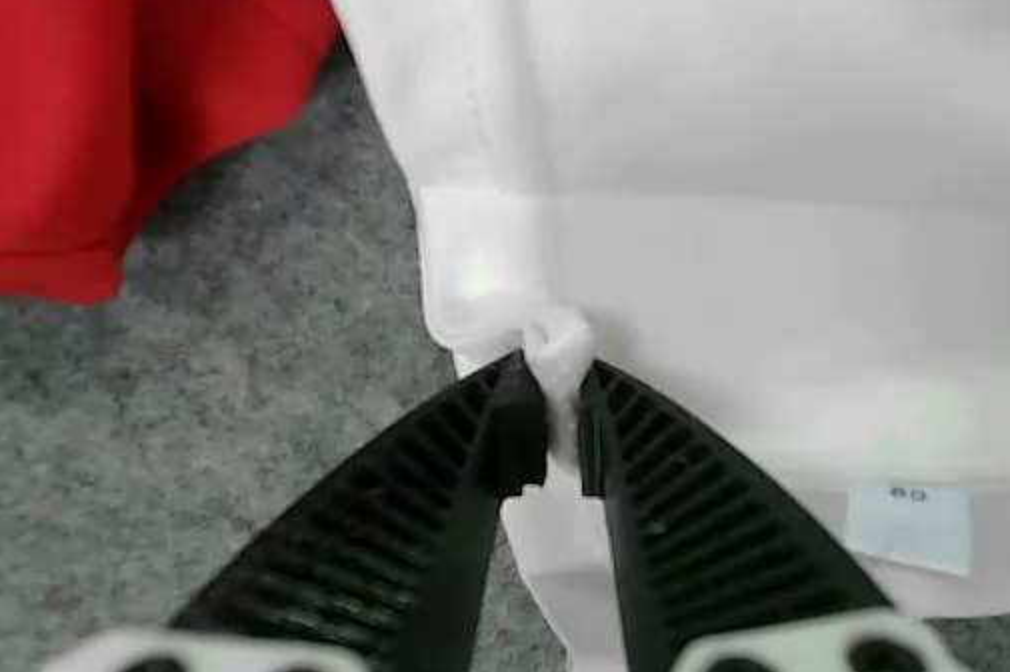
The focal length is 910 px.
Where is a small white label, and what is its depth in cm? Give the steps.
Pixel: (907, 523)
Opposite edges: (845, 532), (971, 532)
Span in the image = 971 - 845 = 126 px
Real span ~ 1.9 cm
Distance from the camera = focal length * real span / span in the image = 910 * 1.9 / 126 = 13.7 cm
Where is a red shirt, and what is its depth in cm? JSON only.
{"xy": [105, 13], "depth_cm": 9.4}
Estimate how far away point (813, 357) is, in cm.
13.3
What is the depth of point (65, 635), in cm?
15.8
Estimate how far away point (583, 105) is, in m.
0.123
